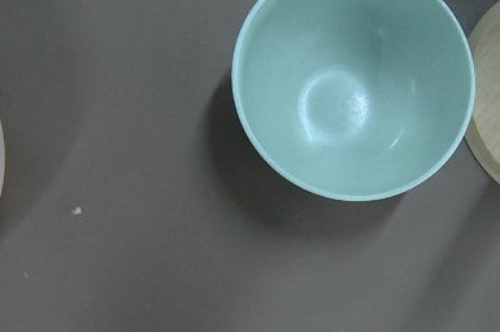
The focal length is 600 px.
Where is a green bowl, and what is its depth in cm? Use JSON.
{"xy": [353, 66], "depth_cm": 37.3}
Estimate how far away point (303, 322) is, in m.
0.38
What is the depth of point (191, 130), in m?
0.37
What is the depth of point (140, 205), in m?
0.37
